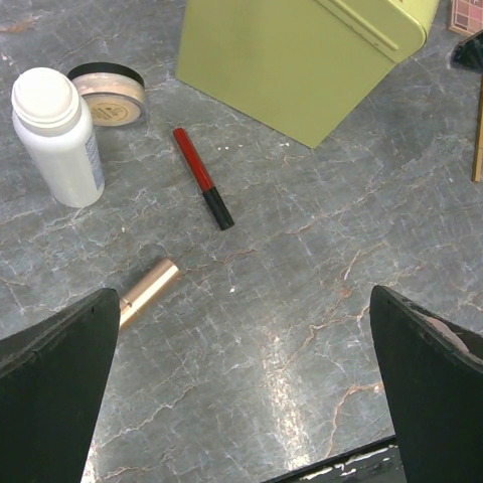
In normalised coordinates running from -1 at the left edge to +1 at the right edge, is the white bottle cap located at (44, 96)'s horizontal coordinate positive or negative?
negative

Which way should I slide the crop box to centre the white bottle cap located at (44, 96), left or right?
left

